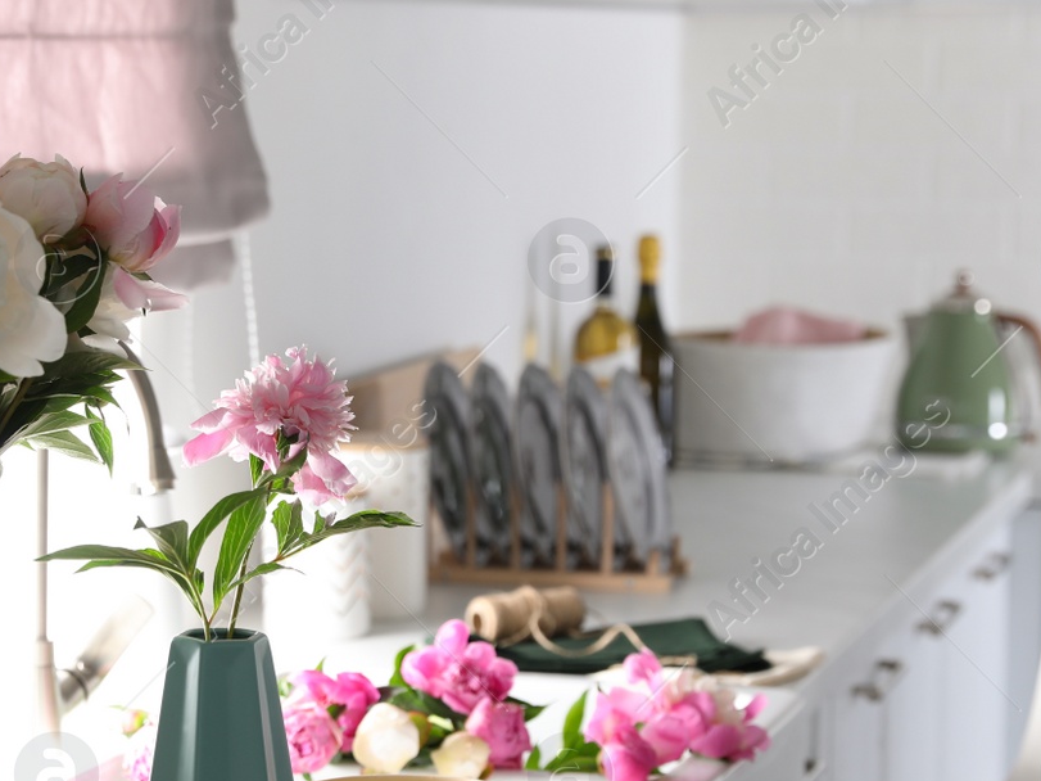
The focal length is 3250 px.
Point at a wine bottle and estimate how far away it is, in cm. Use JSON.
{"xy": [656, 347], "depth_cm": 409.1}
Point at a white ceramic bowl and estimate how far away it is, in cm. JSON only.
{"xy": [782, 398], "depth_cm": 397.8}
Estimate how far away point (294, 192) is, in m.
3.16
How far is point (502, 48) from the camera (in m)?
3.77
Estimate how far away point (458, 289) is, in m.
3.69
